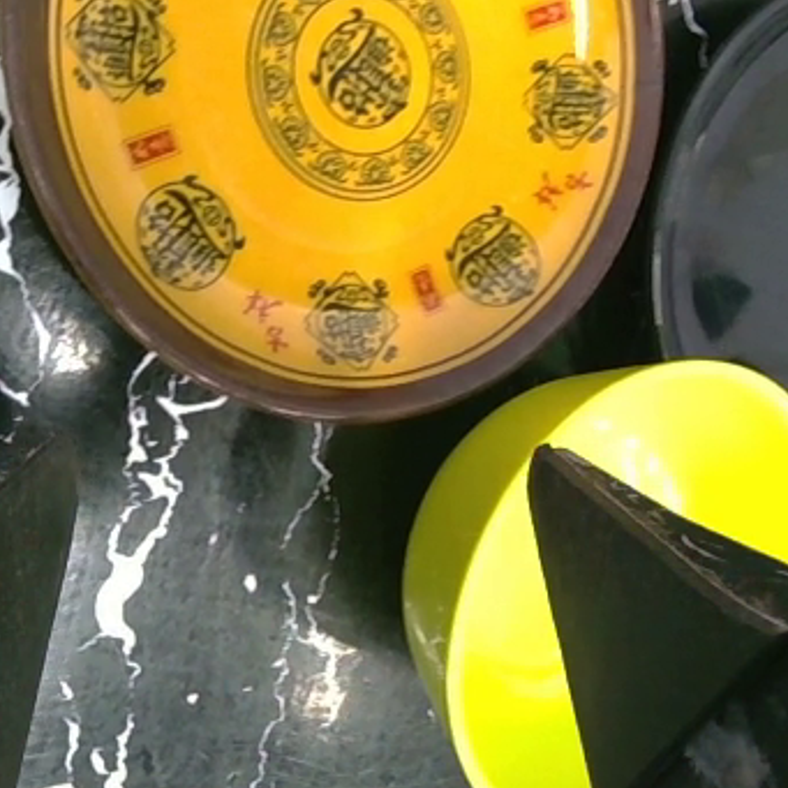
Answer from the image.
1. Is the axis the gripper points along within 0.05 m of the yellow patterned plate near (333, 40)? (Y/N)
Y.
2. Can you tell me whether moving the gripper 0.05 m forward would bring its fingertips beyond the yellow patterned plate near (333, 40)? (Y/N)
N.
